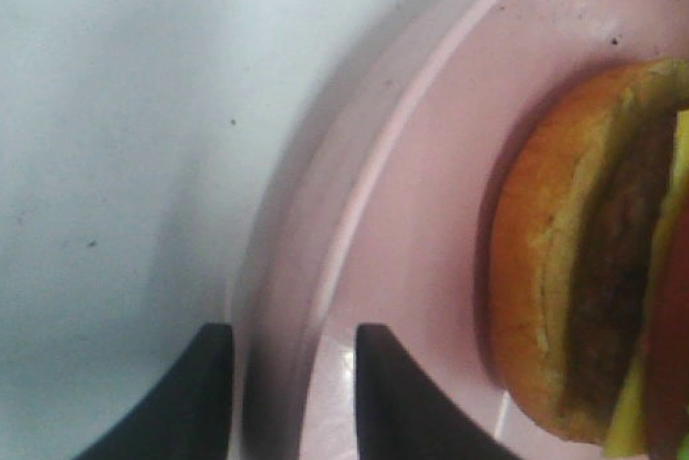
distance, fingertips to the tall bun-and-patty burger at column 612, row 279 - 7.8cm.
forward gripper travel left to the round pink plate at column 402, row 239 - 4.2cm.
offset from gripper axis to the round pink plate at column 402, row 239 - Right 2.6cm / up 0.7cm.
